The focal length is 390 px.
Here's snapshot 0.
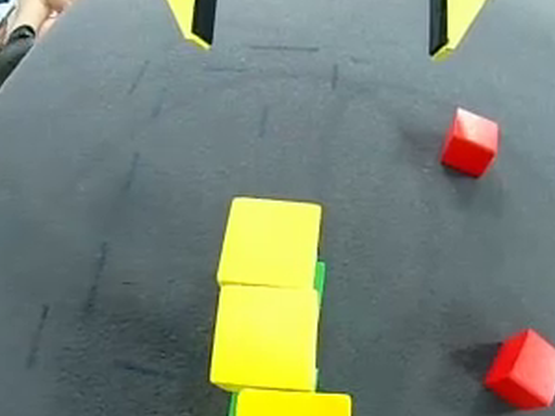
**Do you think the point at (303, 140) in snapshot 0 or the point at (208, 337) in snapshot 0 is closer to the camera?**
The point at (208, 337) in snapshot 0

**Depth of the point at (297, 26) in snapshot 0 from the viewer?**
34 cm

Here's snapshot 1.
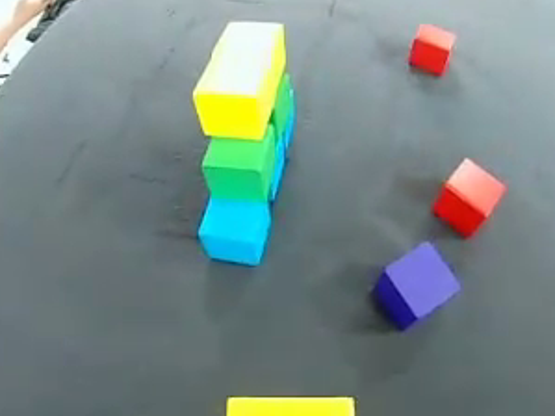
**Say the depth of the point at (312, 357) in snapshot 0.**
11 cm

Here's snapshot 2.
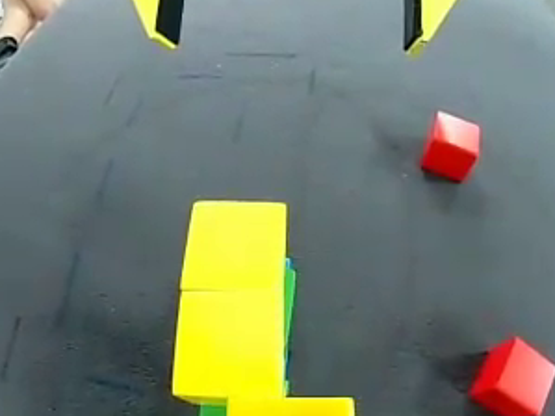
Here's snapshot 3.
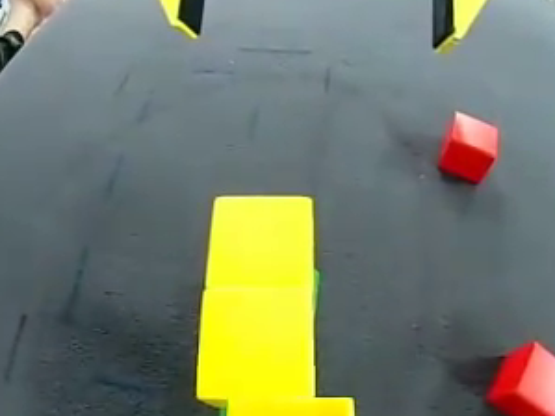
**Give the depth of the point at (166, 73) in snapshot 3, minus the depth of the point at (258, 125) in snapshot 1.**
12 cm

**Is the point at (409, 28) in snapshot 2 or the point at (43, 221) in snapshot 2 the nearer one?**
The point at (409, 28) in snapshot 2

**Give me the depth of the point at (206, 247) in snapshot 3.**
21 cm

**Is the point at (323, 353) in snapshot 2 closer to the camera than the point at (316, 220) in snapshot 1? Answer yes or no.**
Yes

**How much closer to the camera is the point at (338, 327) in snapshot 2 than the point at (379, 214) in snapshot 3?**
3 cm

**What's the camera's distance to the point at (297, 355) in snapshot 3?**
9 cm

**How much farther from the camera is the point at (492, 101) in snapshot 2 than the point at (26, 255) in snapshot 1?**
6 cm

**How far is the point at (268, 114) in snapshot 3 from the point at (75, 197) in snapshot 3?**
14 cm

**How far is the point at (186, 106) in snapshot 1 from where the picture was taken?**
29 cm

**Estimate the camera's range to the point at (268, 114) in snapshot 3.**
27 cm

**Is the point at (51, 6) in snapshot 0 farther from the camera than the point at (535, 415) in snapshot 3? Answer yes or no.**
Yes

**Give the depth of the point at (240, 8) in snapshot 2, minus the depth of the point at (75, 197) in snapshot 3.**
13 cm

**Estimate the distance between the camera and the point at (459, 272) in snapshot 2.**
21 cm

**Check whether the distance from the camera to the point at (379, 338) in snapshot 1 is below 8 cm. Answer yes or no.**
No

